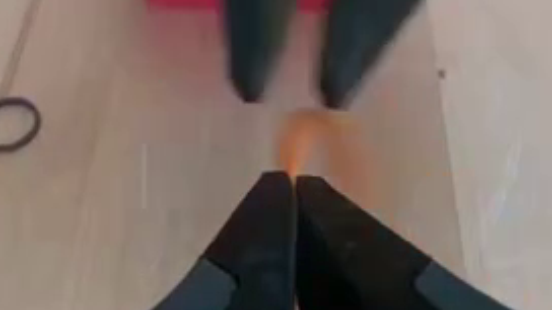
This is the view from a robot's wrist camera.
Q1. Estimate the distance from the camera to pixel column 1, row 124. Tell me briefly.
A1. Somewhere near 0.276 meters.

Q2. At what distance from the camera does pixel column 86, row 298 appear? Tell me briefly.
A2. Looks like 0.234 meters.

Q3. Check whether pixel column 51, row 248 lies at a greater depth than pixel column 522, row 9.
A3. no

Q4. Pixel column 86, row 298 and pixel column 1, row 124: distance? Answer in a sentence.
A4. It comes to 0.092 meters.

